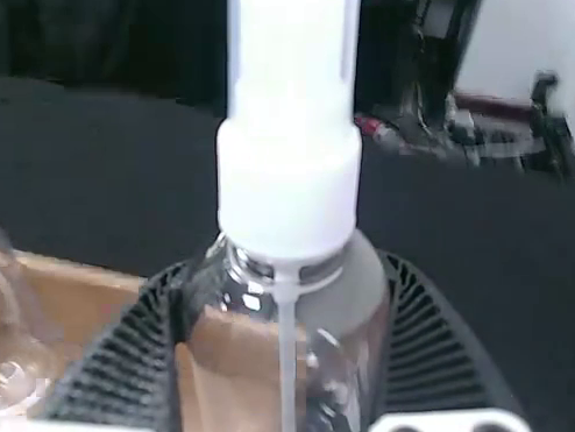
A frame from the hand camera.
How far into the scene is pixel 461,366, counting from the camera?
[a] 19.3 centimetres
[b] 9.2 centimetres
[b]
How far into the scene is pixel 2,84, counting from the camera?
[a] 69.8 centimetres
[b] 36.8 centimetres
[b]
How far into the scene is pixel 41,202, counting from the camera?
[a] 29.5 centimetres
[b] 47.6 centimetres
[a]
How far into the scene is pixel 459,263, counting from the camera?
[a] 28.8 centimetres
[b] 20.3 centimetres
[a]
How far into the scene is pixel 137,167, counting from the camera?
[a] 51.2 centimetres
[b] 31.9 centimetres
[b]
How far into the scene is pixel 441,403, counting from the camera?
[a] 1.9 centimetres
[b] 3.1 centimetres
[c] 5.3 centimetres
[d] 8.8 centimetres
[d]
